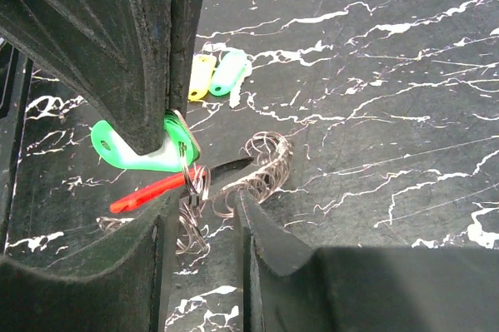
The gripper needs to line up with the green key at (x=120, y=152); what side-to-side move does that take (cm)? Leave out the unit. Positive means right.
-3.3
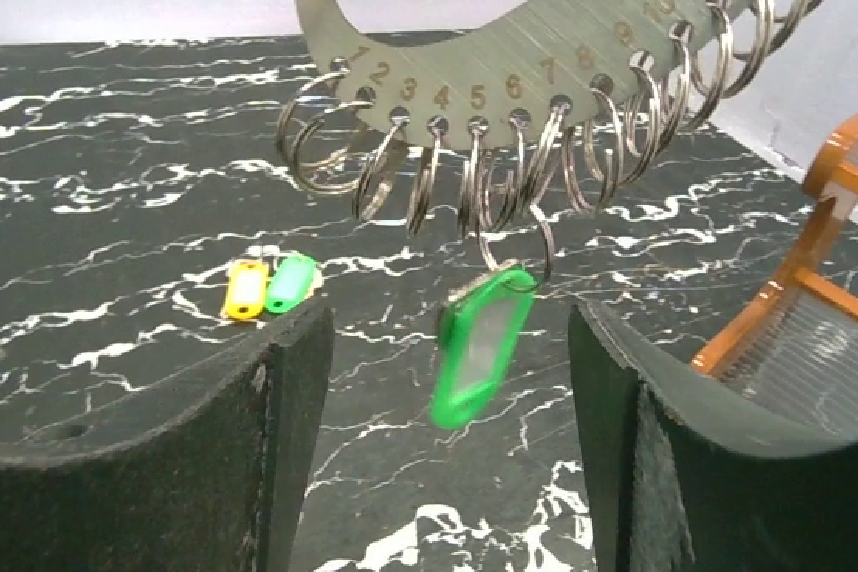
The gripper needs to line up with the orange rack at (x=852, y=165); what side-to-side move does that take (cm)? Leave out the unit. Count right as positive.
19.3
